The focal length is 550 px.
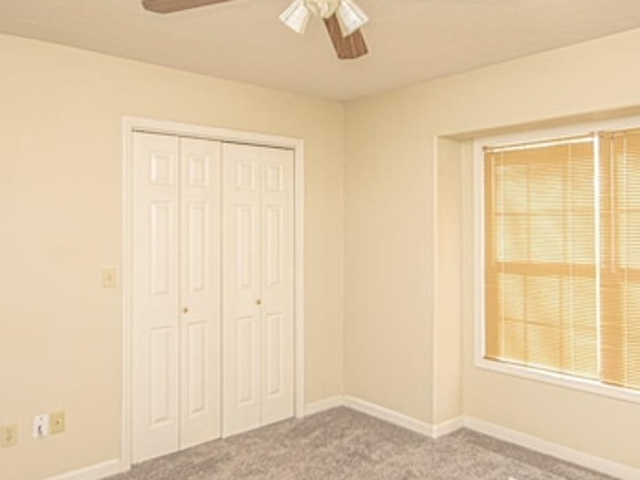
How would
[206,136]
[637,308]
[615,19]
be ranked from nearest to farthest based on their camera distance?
[615,19]
[637,308]
[206,136]

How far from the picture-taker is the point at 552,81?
309 cm

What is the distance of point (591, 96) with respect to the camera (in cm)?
291

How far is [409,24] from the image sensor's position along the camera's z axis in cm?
269

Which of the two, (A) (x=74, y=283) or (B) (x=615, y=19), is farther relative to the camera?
(A) (x=74, y=283)

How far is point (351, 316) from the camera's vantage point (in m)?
4.49

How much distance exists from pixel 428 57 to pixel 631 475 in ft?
8.76

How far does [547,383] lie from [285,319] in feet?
6.31

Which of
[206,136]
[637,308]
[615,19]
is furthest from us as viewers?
[206,136]

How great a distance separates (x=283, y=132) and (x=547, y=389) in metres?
2.57

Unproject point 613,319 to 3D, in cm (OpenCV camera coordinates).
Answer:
(175, 47, 319)

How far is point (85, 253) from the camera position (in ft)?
10.8

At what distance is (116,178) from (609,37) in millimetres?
2929

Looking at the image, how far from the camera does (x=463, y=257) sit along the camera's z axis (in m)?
4.00

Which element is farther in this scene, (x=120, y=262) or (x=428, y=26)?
(x=120, y=262)

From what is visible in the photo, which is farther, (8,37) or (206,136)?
(206,136)

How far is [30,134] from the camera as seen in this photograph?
3069 mm

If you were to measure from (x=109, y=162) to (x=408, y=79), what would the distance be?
2030 millimetres

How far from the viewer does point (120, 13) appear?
8.66ft

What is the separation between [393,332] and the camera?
413cm

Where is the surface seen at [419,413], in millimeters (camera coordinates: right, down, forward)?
(718, 1234, 3929)

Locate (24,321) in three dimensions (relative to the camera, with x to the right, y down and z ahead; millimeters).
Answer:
(-1589, 436, 3081)

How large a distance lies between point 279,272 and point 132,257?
44.8 inches
